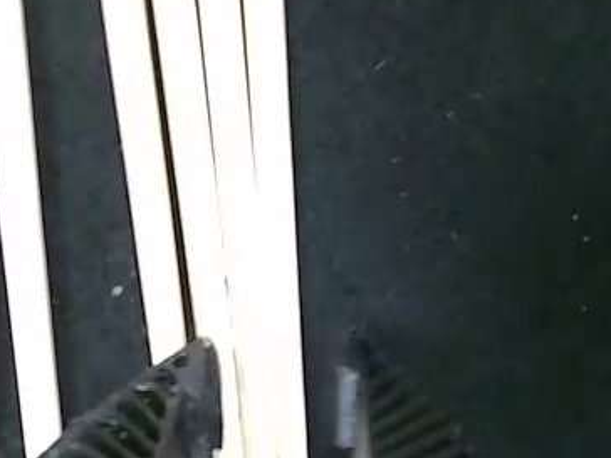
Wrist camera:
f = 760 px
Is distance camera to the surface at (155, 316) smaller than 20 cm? yes
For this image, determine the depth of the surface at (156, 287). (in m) 0.120 m
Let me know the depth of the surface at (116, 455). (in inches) 3.8 in
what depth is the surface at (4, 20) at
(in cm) 10.8 cm
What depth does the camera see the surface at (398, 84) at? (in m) 0.122 m
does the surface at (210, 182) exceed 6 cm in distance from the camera yes
